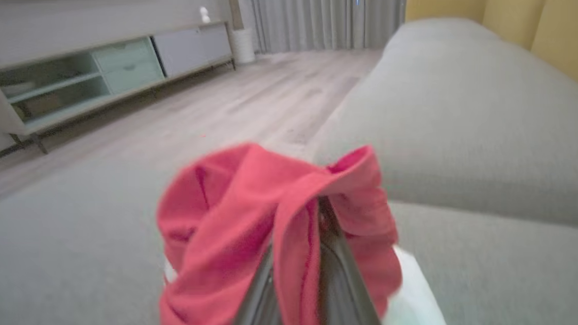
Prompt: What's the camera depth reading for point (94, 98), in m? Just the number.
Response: 1.83

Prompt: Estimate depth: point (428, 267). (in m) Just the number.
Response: 0.18

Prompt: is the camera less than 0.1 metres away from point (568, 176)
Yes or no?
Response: no

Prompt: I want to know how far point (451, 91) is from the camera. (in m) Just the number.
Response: 0.52

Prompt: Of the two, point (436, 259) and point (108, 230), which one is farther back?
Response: point (108, 230)

